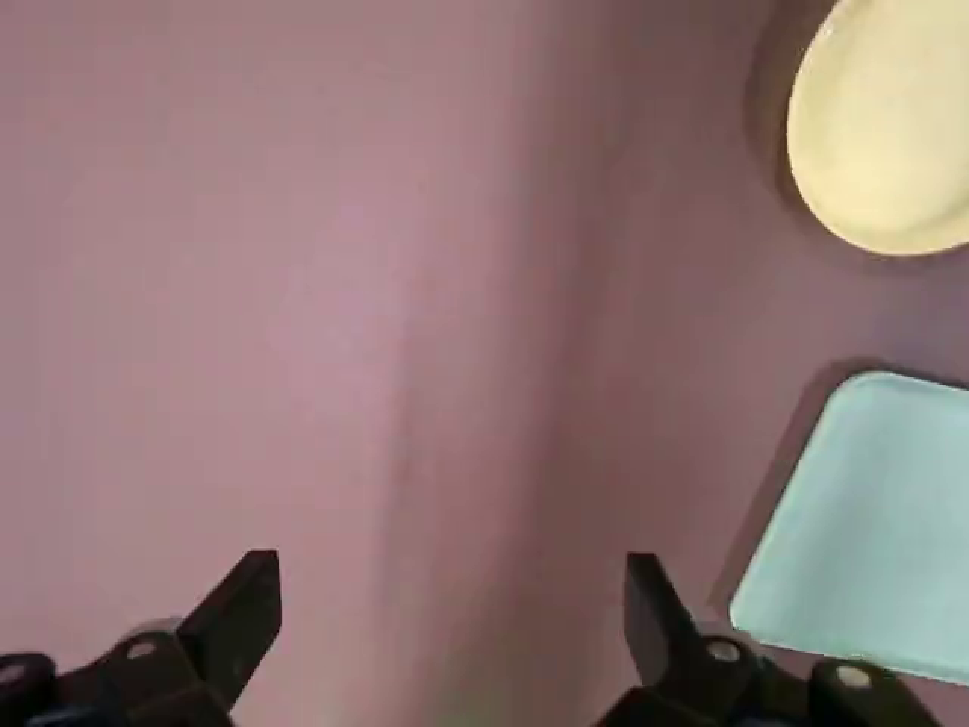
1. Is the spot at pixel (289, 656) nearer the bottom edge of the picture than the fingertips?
Yes.
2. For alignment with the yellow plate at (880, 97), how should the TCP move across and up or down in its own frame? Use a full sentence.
The sideways and vertical offset from the gripper's axis to the yellow plate at (880, 97) is 25.7 centimetres to the right and 19.8 centimetres up.
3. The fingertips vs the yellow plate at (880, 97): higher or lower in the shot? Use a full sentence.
The fingertips are lower in the shot.
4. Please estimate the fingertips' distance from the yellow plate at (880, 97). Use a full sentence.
The separation between the fingertips and the yellow plate at (880, 97) measures 41.0 centimetres.
